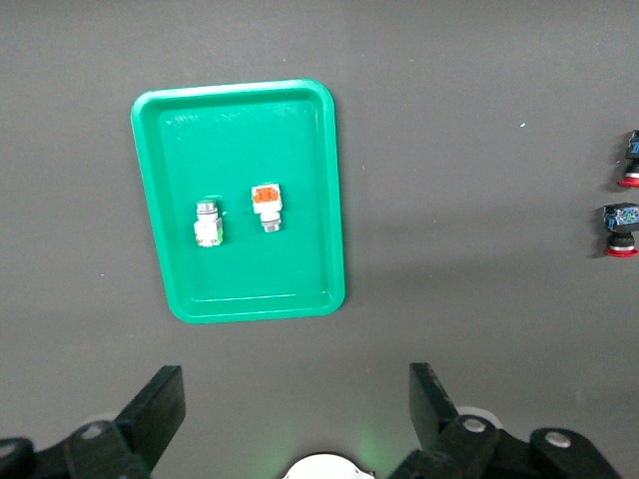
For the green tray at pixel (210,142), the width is 0.263 m.
